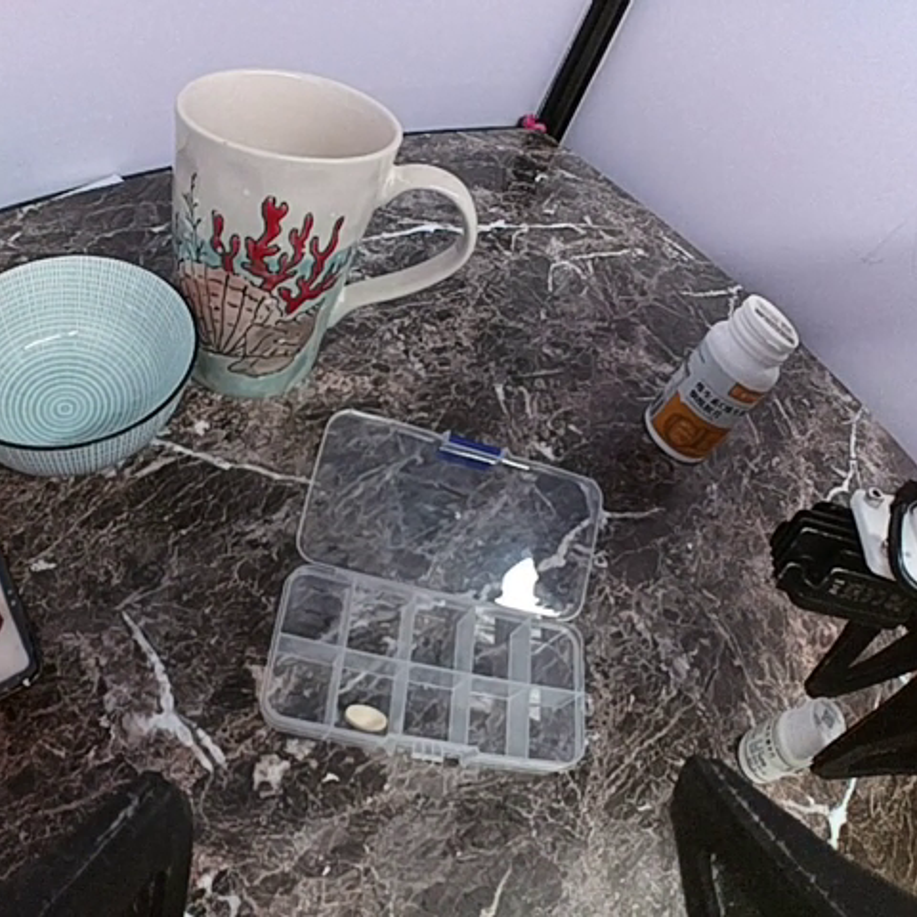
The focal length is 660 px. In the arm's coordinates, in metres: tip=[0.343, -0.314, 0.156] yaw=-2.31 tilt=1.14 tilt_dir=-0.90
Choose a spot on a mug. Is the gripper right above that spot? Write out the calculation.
Mug: at (285, 172)
Spot straight below the gripper: (304, 869)
Gap right in the picture ≈ -0.048 m
Gap up in the picture ≈ 0.196 m
Picture right, in the arm's axes = (cos(yaw), sin(yaw)) = (cos(-2.31), sin(-2.31)) = (-0.674, -0.739)
Picture up, in the arm's axes = (-sin(yaw), cos(yaw)) = (0.739, -0.674)
Move = gap right · picture right + gap up · picture up = -0.048 · (-0.674, -0.739) + 0.196 · (0.739, -0.674) = (0.177, -0.097) m
New position = tip + move = (0.343, -0.314) + (0.177, -0.097) = (0.520, -0.411) m
Length of the move = √(0.177² + (-0.097)²) = 0.202 m
Lined up (within 0.02 m)? 0.202 ≥ 0.02, so no
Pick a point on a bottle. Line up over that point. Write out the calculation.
Bottle: at (730, 371)
Spot straight below the gripper: (304, 869)
Gap right in the picture ≈ 0.200 m
Gap up in the picture ≈ 0.235 m
Picture right, in the arm's axes = (cos(yaw), sin(yaw)) = (cos(-2.31), sin(-2.31)) = (-0.674, -0.739)
Picture up, in the arm's axes = (-sin(yaw), cos(yaw)) = (0.739, -0.674)
Move = gap right · picture right + gap up · picture up = 0.200 · (-0.674, -0.739) + 0.235 · (0.739, -0.674) = (0.039, -0.306) m
New position = tip + move = (0.343, -0.314) + (0.039, -0.306) = (0.382, -0.620) m
Length of the move = √(0.039² + (-0.306)²) = 0.308 m
Lined up already (within 0.02 m)? 0.308 ≥ 0.02, so no
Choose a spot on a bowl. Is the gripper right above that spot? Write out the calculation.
Bowl: at (63, 358)
Spot straight below the gripper: (304, 869)
Gap right in the picture ≈ -0.134 m
Gap up in the picture ≈ 0.190 m
Picture right, in the arm's axes = (cos(yaw), sin(yaw)) = (cos(-2.31), sin(-2.31)) = (-0.674, -0.739)
Picture up, in the arm's axes = (-sin(yaw), cos(yaw)) = (0.739, -0.674)
Move = gap right · picture right + gap up · picture up = -0.134 · (-0.674, -0.739) + 0.190 · (0.739, -0.674) = (0.231, -0.029) m
New position = tip + move = (0.343, -0.314) + (0.231, -0.029) = (0.574, -0.343) m
Length of the move = √(0.231² + (-0.029)²) = 0.233 m
Lined up (within 0.02 m)? 0.233 ≥ 0.02, so no
